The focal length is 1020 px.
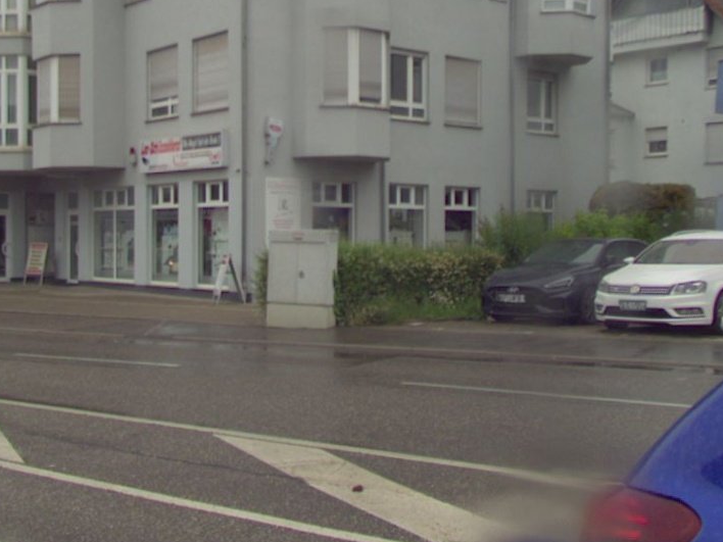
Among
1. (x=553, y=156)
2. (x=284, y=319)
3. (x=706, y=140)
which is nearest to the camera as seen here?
(x=284, y=319)

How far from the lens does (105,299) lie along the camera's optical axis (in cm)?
2458

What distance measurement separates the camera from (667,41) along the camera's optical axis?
4017 cm

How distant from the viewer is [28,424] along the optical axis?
95.2ft

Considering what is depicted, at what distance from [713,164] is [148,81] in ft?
77.5

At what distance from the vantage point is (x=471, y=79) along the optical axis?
26.9 metres

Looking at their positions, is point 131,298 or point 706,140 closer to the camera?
point 131,298

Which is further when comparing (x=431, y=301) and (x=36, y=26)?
(x=36, y=26)

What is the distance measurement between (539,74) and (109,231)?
1299 centimetres

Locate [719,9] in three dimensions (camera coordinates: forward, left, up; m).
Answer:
(38.71, -12.92, 9.29)

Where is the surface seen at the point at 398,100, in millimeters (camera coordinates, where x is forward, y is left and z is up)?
(27052, -962, 4362)

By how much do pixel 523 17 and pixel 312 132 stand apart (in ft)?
27.8

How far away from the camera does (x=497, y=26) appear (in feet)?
90.2

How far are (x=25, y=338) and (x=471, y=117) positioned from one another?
14.2 meters

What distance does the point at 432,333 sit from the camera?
51.6 feet

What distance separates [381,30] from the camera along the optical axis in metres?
22.7

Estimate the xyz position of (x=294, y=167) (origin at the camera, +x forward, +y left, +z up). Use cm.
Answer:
(2262, 151, 224)

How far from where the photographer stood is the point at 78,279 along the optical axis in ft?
90.0

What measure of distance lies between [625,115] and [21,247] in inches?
959

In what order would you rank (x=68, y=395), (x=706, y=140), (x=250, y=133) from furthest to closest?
(x=706, y=140) → (x=250, y=133) → (x=68, y=395)

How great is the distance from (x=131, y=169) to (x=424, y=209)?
747cm

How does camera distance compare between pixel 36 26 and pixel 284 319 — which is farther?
pixel 36 26

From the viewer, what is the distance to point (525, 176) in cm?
2842
